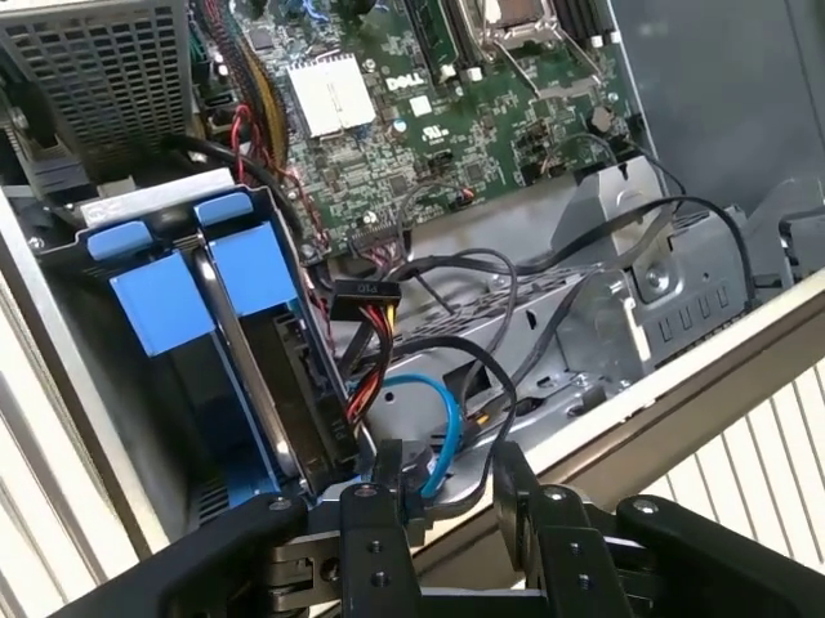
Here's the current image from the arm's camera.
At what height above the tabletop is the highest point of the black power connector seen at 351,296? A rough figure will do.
Roughly 166 mm

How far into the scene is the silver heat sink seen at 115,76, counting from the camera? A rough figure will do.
Roughly 183 mm

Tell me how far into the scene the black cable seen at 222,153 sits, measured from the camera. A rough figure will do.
Roughly 218 mm

